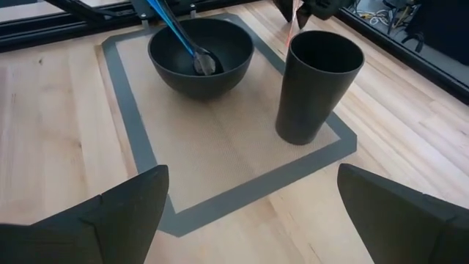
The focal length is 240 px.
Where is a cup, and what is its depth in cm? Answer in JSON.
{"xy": [318, 83], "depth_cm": 23.6}
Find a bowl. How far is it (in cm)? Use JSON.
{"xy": [201, 87], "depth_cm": 31.0}
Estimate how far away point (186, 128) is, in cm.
34.0
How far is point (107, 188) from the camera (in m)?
0.281
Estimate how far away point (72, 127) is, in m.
0.334
